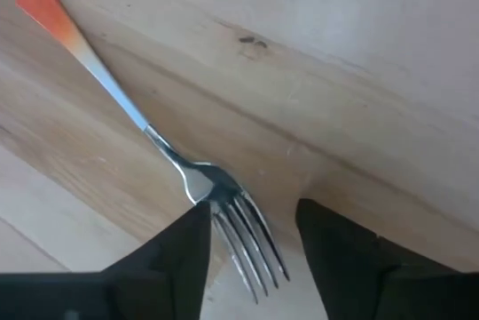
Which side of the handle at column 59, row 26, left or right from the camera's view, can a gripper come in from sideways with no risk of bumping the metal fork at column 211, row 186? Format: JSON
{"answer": "left"}
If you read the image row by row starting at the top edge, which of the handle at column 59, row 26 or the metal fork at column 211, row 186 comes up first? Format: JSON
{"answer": "the handle"}
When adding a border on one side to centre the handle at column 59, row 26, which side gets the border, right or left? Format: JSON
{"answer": "left"}
